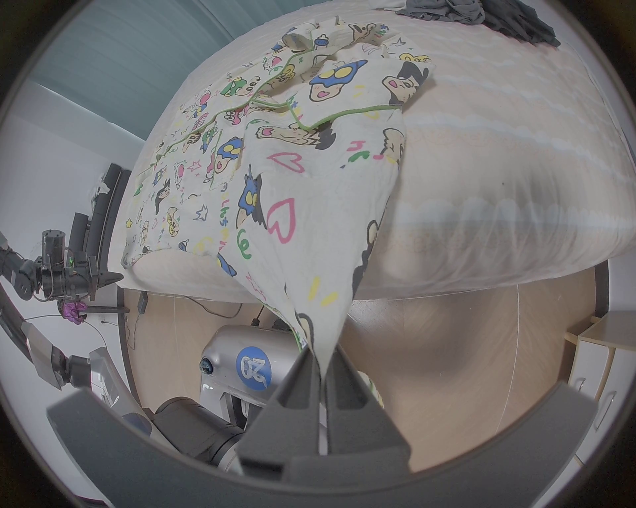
**Question:** If I'm looking through this camera, how far away is pixel (453, 195)? Roughly is fine.
**Answer:** 92 mm

**Question:** Find the distance between pixel (179, 310) and pixel (354, 315). Roughly is fine.
**Answer:** 990 mm

**Question:** I'd like to know which is nearer the camera: pixel (352, 354) or pixel (406, 251).
**Answer:** pixel (406, 251)

**Question:** Say which is more distant from the camera: pixel (352, 320) or pixel (179, 310).
**Answer:** pixel (179, 310)

**Question:** So how far away from us is pixel (423, 337) in this picture? Roughly is fine.
**Answer:** 422 mm

